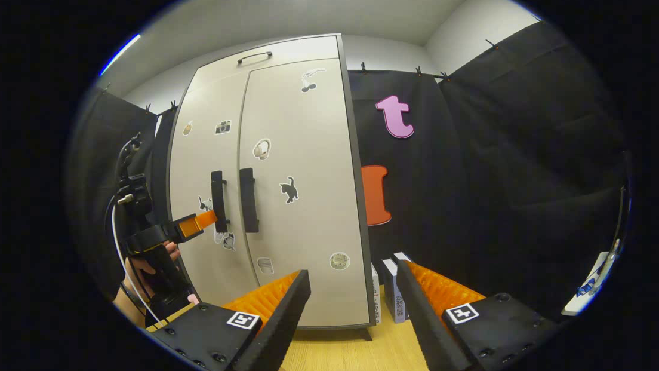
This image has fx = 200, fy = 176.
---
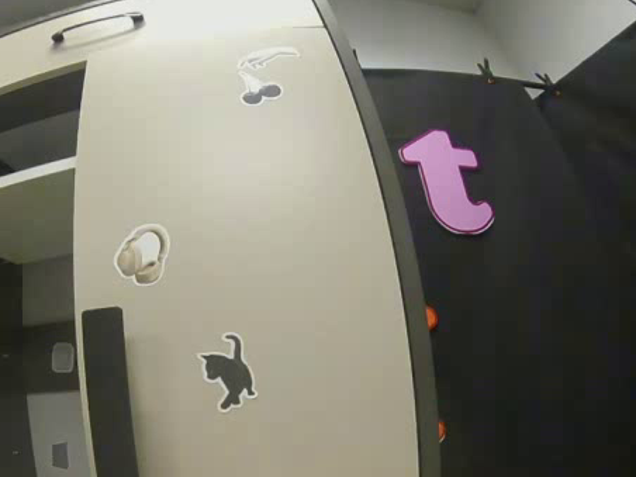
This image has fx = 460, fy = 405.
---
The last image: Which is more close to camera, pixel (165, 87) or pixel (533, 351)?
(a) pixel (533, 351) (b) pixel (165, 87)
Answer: b
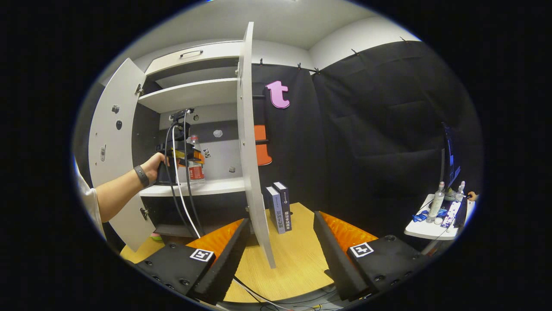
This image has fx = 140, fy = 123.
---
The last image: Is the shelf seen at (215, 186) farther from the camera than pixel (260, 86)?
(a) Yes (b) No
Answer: b
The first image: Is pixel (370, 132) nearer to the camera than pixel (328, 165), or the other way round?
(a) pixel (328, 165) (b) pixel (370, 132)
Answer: a
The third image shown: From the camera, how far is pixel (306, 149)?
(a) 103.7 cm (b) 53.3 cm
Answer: a
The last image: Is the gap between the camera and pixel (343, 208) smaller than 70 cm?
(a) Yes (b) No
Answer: b
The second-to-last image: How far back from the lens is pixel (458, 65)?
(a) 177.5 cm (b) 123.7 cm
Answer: b
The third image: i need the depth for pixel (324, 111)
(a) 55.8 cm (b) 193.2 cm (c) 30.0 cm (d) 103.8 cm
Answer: d
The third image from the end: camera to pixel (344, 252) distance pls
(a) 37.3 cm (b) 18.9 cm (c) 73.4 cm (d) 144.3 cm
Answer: a
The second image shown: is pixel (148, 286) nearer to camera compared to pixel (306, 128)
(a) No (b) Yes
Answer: b
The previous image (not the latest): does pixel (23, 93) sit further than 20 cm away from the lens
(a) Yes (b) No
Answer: a
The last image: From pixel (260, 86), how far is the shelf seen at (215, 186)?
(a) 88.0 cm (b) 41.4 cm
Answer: a
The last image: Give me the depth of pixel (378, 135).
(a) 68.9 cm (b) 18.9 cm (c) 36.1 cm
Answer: a
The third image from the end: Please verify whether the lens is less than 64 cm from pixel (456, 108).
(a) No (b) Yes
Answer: a
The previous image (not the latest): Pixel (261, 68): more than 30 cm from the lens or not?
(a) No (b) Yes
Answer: b
